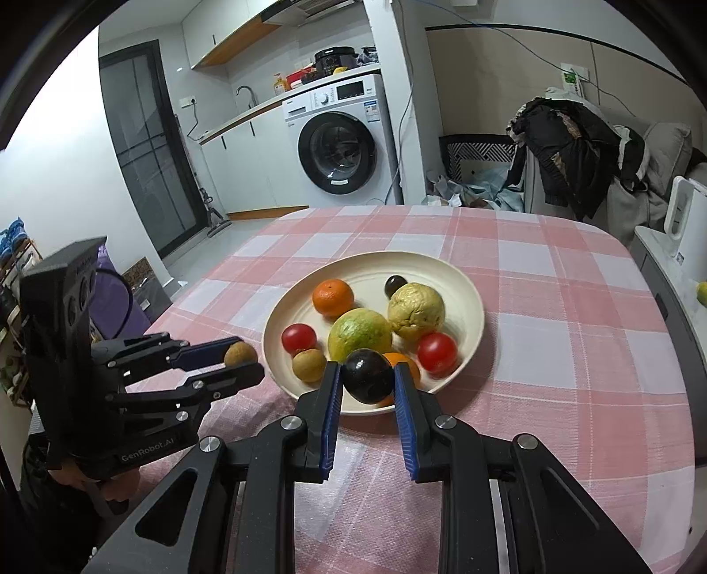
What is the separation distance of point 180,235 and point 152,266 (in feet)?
3.224

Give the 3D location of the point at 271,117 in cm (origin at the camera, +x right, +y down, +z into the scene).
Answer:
(-67.1, -134.4, 151.3)

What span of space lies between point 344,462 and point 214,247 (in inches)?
91.96

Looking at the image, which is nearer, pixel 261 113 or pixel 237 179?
pixel 261 113

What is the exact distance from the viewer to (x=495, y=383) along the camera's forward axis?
0.199 meters

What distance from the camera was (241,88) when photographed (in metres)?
1.807

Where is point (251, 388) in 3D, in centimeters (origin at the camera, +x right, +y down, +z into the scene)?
(-11.2, 8.2, 24.0)

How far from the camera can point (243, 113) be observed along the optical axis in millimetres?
1572

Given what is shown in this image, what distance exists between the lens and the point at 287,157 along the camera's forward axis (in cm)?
171.1

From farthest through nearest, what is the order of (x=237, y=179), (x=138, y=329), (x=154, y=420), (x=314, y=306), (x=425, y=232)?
(x=237, y=179)
(x=138, y=329)
(x=425, y=232)
(x=314, y=306)
(x=154, y=420)

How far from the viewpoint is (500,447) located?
0.221ft

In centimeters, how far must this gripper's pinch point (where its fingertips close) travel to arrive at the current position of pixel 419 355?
8.8

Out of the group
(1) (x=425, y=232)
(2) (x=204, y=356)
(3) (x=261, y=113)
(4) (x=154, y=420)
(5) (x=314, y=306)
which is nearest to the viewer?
(4) (x=154, y=420)

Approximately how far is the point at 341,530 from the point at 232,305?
32.2cm

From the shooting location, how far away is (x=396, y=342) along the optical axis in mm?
244

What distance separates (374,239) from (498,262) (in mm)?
196

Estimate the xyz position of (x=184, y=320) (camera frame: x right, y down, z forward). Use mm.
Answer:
(-285, 25, 356)

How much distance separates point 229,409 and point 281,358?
0.247 ft

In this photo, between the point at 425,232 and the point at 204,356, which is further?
the point at 425,232

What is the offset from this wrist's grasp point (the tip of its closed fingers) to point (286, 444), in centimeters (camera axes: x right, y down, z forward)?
(-2.4, 0.4, -6.0)

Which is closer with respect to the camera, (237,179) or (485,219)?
(485,219)

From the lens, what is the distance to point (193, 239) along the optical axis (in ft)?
7.323

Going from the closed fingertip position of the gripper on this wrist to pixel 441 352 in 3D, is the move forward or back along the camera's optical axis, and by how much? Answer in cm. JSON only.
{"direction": "forward", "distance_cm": 6.9}

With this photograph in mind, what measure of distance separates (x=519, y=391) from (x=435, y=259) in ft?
0.561

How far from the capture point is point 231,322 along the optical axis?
12.85 inches

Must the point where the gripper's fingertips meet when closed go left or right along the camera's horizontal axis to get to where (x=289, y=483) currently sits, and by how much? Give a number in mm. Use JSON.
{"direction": "left", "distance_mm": 21}

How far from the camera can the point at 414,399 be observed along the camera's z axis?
0.298ft
